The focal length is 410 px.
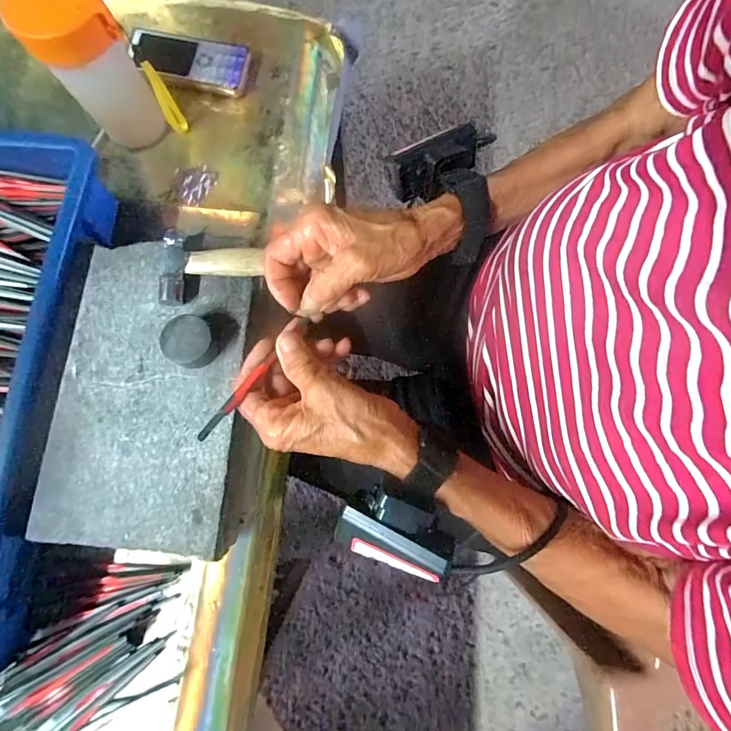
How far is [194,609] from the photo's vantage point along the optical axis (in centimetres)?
34.5

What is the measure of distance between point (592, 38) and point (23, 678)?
1.622 meters

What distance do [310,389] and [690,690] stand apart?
0.249 metres

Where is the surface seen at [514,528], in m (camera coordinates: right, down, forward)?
(0.089, 0.096, 0.251)

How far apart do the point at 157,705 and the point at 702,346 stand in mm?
430

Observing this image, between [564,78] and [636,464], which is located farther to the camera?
[564,78]

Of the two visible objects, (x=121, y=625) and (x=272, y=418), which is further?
(x=121, y=625)

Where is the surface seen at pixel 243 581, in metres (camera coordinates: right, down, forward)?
(-0.104, 0.184, 0.369)

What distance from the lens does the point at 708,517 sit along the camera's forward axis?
0.189 m

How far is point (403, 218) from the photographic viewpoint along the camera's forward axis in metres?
0.265

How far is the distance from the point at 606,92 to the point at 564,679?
1361 millimetres

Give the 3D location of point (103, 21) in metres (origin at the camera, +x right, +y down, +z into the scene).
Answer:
(-0.197, -0.260, 0.304)

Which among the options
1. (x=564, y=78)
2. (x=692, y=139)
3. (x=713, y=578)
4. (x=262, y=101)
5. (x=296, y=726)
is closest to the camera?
(x=692, y=139)

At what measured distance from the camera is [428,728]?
2.598 ft

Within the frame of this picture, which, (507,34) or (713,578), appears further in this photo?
(507,34)

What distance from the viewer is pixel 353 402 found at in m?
0.250

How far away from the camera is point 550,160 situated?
0.287m

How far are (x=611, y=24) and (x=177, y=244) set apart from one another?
1.411 metres

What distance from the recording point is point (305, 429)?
0.251m

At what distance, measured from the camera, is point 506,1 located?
1120mm

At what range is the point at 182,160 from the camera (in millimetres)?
422

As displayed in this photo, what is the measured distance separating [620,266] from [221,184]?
377 mm

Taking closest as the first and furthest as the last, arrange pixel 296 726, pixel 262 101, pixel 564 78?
1. pixel 262 101
2. pixel 296 726
3. pixel 564 78
